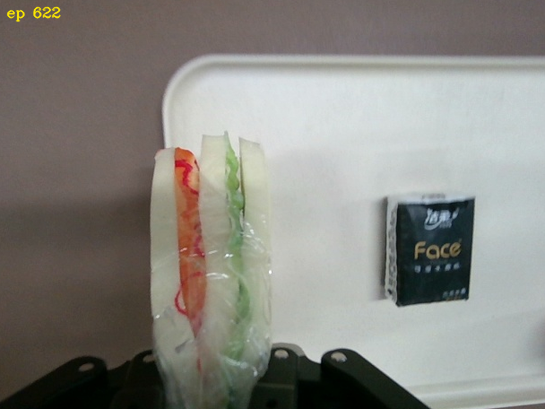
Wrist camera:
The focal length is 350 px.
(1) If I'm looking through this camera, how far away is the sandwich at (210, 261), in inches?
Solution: 5.0 inches
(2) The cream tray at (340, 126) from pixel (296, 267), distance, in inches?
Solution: 4.1 inches
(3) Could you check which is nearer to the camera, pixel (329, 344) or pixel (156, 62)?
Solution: pixel (156, 62)
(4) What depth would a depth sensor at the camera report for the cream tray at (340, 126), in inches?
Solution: 9.4 inches
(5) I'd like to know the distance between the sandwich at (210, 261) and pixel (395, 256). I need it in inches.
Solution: 6.0 inches
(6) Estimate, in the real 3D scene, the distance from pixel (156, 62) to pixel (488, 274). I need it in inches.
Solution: 11.2 inches
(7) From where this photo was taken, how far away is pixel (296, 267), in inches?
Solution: 9.8 inches
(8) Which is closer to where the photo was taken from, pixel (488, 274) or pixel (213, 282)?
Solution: pixel (213, 282)
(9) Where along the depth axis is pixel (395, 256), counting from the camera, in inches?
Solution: 9.3 inches
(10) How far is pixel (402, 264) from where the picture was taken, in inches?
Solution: 9.1 inches
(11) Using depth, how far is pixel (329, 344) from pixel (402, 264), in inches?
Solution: 3.4 inches
